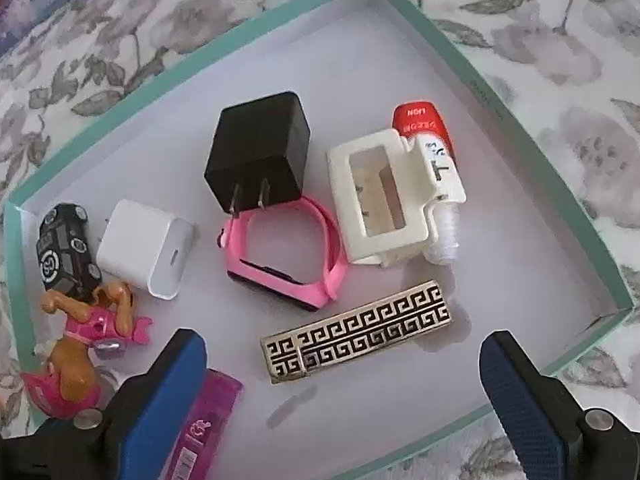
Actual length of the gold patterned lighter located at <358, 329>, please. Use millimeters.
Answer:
80 mm
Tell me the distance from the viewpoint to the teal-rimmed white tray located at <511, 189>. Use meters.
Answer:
0.186 m
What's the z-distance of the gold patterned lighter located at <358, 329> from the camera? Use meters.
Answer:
0.165 m
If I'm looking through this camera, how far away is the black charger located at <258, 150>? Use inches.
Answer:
6.7 in
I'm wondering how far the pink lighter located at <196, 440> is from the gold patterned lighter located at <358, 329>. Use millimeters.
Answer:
95 mm
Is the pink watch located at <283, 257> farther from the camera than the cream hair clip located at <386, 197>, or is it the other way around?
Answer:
The pink watch
